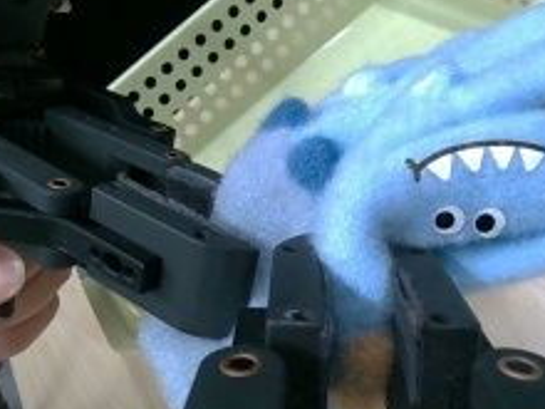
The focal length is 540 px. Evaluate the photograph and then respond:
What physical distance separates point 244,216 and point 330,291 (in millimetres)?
30

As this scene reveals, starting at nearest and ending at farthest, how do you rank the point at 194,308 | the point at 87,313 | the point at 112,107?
the point at 194,308 → the point at 112,107 → the point at 87,313

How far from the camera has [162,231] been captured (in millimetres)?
116

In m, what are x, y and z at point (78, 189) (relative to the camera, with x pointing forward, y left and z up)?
(0.125, 0.044, 0.003)

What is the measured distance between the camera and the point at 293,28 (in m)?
0.41

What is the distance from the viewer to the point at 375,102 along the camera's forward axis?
10.2 centimetres

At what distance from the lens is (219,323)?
115 millimetres

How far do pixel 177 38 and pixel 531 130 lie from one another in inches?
12.67

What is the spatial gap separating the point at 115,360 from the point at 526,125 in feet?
1.03

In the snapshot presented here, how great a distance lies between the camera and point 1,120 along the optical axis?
6.34 inches

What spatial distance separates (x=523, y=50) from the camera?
0.09 meters

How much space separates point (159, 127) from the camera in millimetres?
178

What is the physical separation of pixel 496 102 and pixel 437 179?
1.6cm

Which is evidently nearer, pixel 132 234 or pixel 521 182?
pixel 521 182

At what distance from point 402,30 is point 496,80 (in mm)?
324

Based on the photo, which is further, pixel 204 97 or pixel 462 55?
pixel 204 97

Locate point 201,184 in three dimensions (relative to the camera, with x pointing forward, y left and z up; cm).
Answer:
(14.7, 1.9, 0.5)

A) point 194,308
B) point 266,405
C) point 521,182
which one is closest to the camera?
point 266,405

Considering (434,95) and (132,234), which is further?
(132,234)

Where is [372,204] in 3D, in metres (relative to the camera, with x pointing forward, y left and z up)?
(0.089, -0.017, 0.000)

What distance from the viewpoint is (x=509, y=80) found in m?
0.09

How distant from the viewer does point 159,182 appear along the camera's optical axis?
0.522ft

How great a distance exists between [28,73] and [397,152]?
0.448 feet
